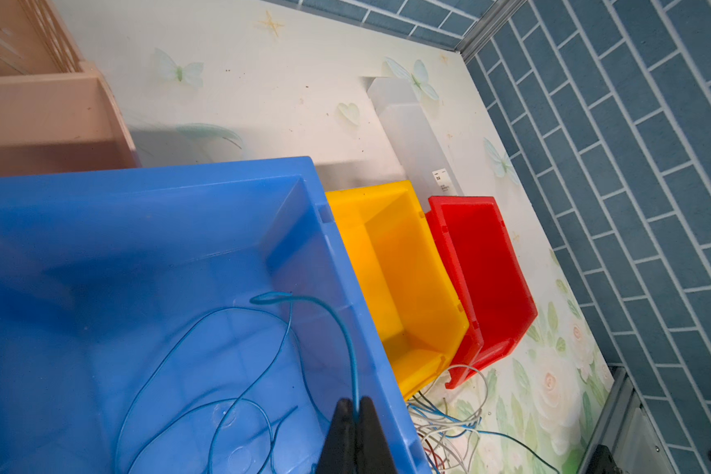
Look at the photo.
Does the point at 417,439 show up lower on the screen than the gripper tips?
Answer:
yes
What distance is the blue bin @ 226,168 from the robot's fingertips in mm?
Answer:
120
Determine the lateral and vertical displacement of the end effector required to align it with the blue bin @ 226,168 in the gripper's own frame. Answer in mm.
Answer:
67 left; 56 up
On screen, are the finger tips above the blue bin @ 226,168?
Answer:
no
